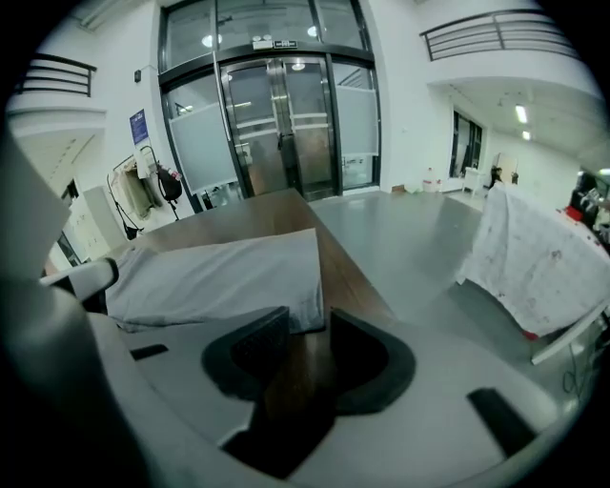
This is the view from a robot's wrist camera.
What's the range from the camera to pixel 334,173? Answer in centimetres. 235.3
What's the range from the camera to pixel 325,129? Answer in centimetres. 193.0
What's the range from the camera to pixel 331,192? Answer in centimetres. 251.5
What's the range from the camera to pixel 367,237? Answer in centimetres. 146.1
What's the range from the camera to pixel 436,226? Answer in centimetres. 144.6
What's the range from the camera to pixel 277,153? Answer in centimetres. 198.5
